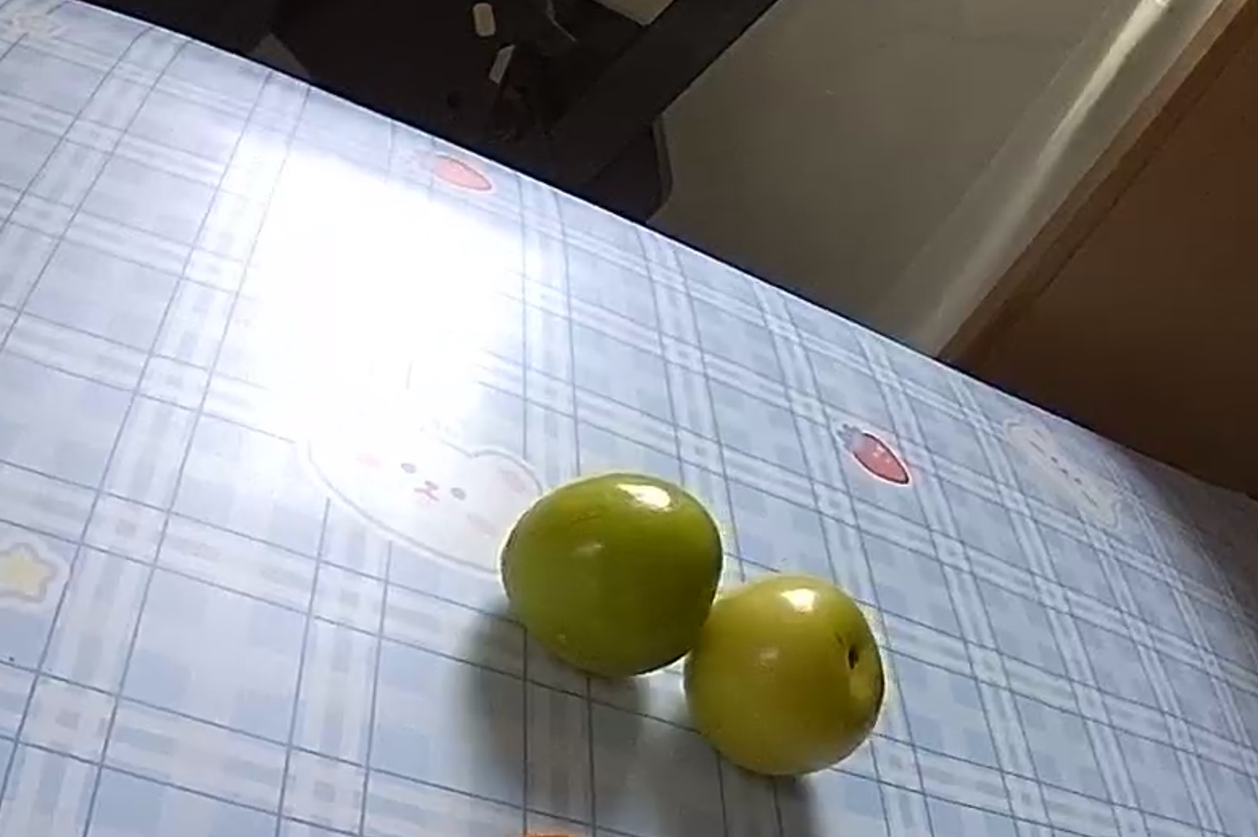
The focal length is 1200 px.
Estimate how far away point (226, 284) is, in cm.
31.0
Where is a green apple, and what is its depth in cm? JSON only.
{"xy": [609, 568], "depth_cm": 25.1}
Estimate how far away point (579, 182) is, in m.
1.004
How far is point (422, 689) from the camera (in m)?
0.253
